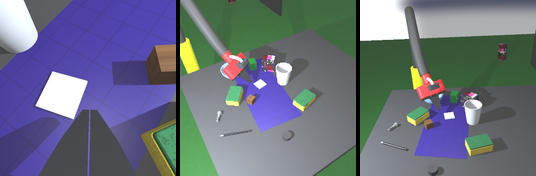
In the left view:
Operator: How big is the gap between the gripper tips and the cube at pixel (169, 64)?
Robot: 8.9 centimetres
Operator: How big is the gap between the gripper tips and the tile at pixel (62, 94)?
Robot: 5.1 centimetres
